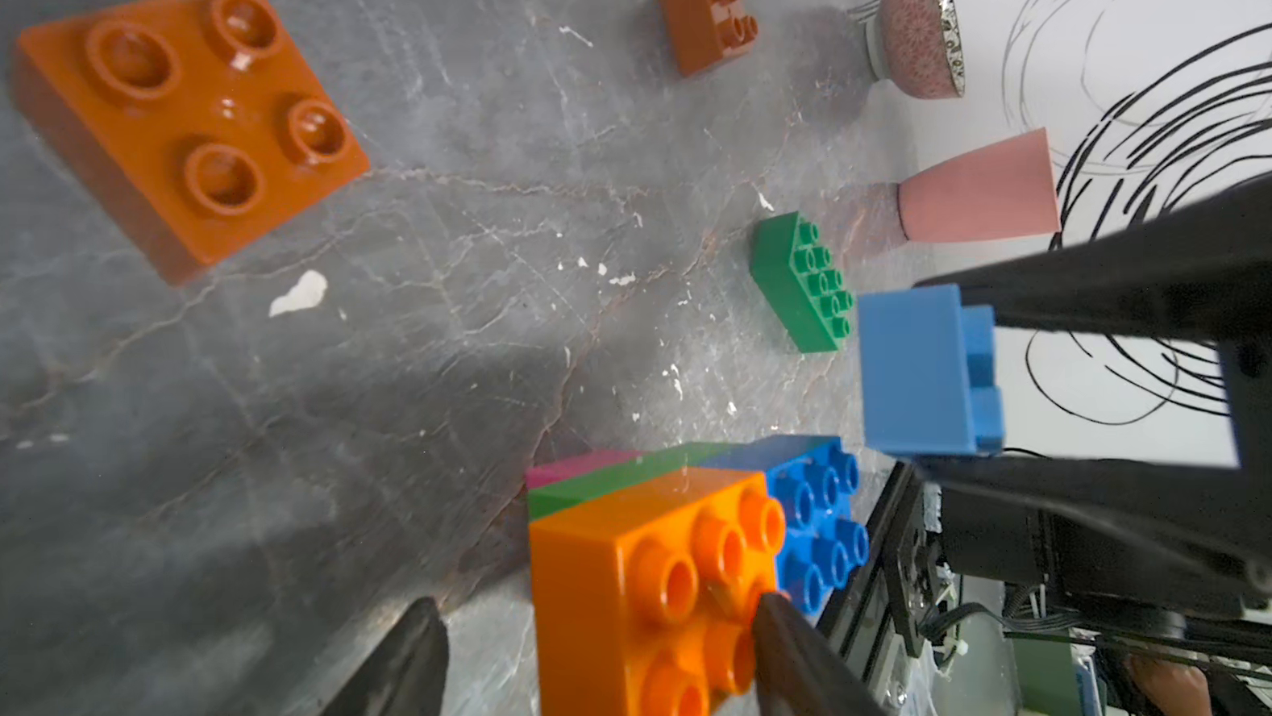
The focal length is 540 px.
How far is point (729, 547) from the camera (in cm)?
9.1
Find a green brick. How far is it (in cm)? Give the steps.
Location: (797, 276)
Edge pixels: (766, 220), (837, 349)
Span in pixels = √((837 - 766)² + (349 - 220)²) = 147 px
Real span ≈ 7.0 cm
Distance = focal length × real span / span in pixels = 540 × 7.0 / 147 = 25.7 cm
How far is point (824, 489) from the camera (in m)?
0.125
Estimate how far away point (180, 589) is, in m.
0.084
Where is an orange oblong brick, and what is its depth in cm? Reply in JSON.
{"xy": [652, 572], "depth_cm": 7.7}
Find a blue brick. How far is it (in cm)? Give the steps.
Location: (926, 339)
Edge pixels: (924, 288), (936, 453)
Span in pixels = √((936 - 924)² + (453 - 288)²) = 165 px
Real span ≈ 3.2 cm
Distance = focal length × real span / span in pixels = 540 × 3.2 / 165 = 10.5 cm
